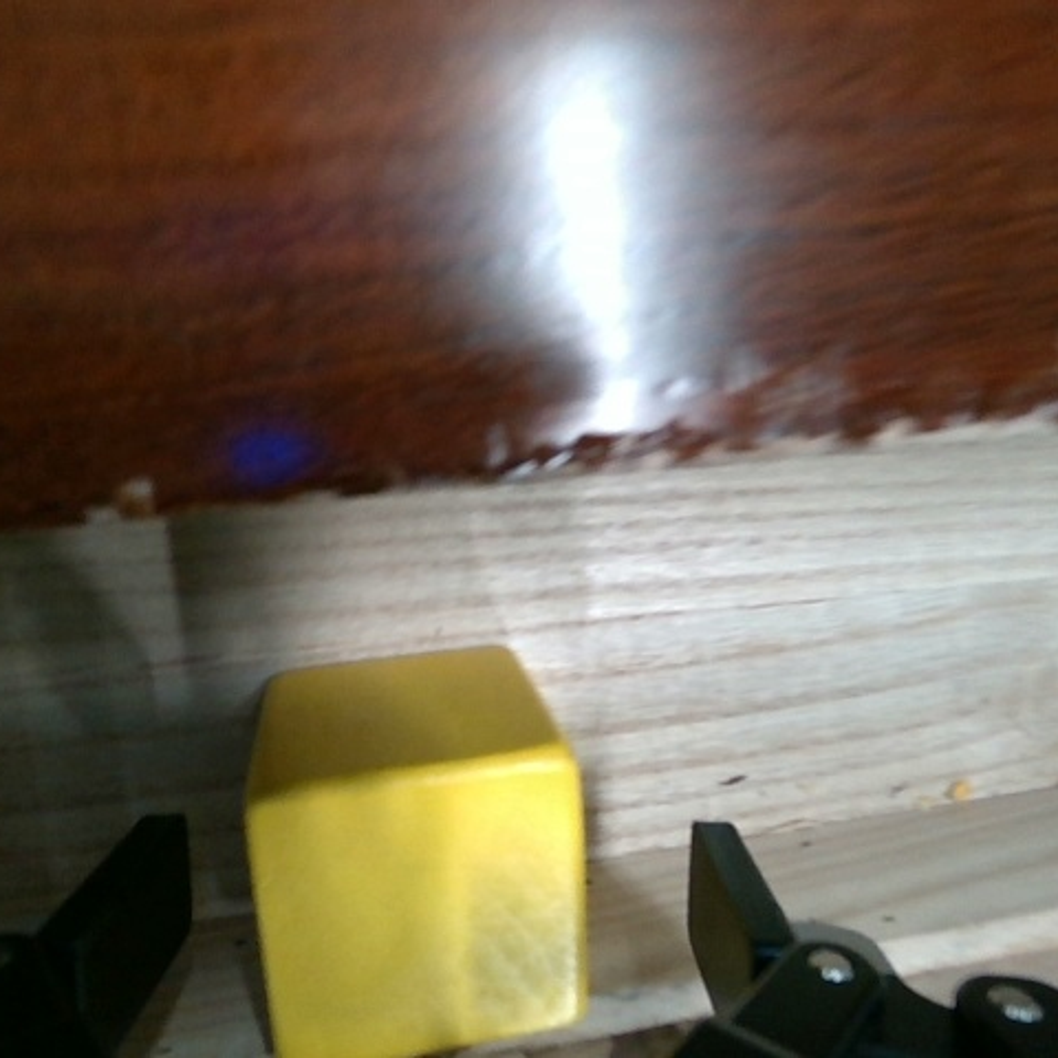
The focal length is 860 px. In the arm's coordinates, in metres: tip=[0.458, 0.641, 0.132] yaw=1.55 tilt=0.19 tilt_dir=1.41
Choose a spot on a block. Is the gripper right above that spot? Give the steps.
Block: pixel (415, 869)
Spot straight below the gripper: (447, 842)
Gap right in the image ≈ -0.009 m
Gap up in the image ≈ 0.015 m (measured parallel to the ground, though from here the point appears below the landing spot)
Image right, in the arm's axes = (cos(yaw), sin(yaw)) = (cos(1.55), sin(1.55)) = (0.021, 1.000)
Image up, in the arm's axes = (-sin(yaw), cos(yaw)) = (-1.000, 0.021)
Move = gap right × image right + gap up × image up = -0.009 × (0.021, 1.000) + 0.015 × (-1.000, 0.021) = (-0.015, -0.009) m
Target = tip + move = (0.458, 0.641) + (-0.015, -0.009) = (0.443, 0.632) m
Length of the move = √((-0.015)² + (-0.009)²) = 0.017 m
Lined up (within 0.02 m)? 0.017 < 0.02, so yes
